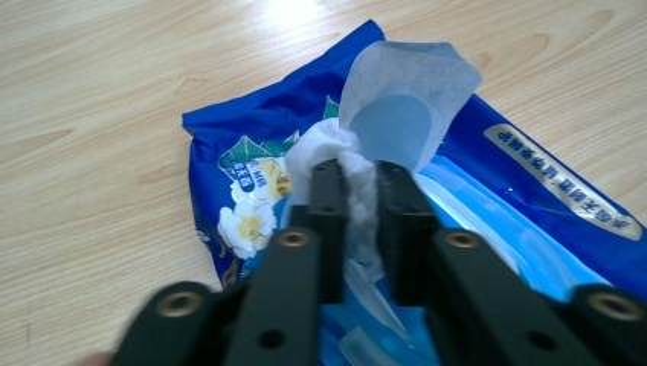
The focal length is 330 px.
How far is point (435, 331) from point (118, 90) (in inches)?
8.95

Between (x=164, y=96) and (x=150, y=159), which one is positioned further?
(x=164, y=96)

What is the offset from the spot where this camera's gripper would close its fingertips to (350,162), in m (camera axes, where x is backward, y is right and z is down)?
(0.015, -0.002, -0.008)

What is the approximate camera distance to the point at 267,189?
125mm

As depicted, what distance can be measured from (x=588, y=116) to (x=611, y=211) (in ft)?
0.265

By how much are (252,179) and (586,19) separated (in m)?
0.238

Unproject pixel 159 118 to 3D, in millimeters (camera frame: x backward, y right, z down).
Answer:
(-197, -98, -39)

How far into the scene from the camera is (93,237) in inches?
6.45

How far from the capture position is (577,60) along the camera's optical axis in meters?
0.196

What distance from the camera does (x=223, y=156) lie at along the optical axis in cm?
14.0

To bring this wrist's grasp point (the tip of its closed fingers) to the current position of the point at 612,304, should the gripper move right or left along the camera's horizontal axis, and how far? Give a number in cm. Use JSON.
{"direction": "right", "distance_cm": 4.0}

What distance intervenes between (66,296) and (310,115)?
0.142 meters

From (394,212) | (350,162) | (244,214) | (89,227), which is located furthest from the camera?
(89,227)

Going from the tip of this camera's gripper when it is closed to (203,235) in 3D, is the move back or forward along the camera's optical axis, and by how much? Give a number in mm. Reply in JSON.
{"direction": "forward", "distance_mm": 23}

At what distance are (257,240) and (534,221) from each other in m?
0.106

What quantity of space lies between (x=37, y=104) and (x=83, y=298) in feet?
0.456

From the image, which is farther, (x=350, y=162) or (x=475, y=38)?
(x=475, y=38)

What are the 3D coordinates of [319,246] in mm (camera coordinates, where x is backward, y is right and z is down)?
(-70, -1, 13)

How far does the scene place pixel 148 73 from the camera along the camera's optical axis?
21.5cm

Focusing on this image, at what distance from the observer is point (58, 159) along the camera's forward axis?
7.40 inches

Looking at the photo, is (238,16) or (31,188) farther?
(238,16)

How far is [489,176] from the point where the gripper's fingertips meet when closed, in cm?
6.7

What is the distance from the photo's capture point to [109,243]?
0.530ft

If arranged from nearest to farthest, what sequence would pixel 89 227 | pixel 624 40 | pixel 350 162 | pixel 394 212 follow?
pixel 394 212 → pixel 350 162 → pixel 89 227 → pixel 624 40

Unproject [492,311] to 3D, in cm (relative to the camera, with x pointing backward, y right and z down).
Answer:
(-5.3, 2.7, 2.1)

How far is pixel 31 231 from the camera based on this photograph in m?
0.168

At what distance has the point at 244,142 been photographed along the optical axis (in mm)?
152
